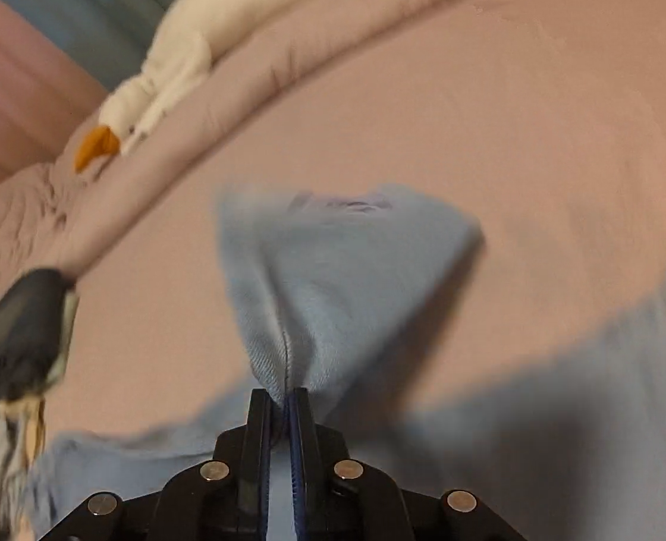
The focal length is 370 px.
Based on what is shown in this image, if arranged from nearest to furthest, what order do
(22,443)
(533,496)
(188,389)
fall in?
(533,496)
(188,389)
(22,443)

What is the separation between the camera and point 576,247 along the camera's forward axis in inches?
8.48

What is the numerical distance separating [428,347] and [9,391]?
66.3cm

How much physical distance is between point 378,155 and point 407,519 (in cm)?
35.2

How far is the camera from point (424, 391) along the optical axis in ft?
0.72

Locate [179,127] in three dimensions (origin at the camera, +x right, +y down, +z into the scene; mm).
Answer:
(-272, -270, 600)

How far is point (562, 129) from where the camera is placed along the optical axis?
0.27 metres

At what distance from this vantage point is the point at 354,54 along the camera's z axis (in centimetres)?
53.6

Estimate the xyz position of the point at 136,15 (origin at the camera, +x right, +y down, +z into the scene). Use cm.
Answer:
(-65.0, -95.1, 95.3)

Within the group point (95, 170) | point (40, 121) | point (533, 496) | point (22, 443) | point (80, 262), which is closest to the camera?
point (533, 496)

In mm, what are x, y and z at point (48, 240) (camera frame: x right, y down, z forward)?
(-722, -97, 740)

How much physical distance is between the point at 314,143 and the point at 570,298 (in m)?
0.34

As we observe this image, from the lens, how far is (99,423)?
0.38 m

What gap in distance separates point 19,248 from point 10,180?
1.593ft

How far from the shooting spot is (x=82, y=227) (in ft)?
2.08

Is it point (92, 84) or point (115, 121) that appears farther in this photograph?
point (92, 84)

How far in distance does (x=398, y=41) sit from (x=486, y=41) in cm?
15.1

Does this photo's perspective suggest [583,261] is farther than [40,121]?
No

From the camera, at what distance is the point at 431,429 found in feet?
0.67

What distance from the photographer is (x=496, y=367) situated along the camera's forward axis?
206 millimetres

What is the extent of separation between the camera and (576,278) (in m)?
0.21

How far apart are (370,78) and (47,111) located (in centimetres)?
135.8
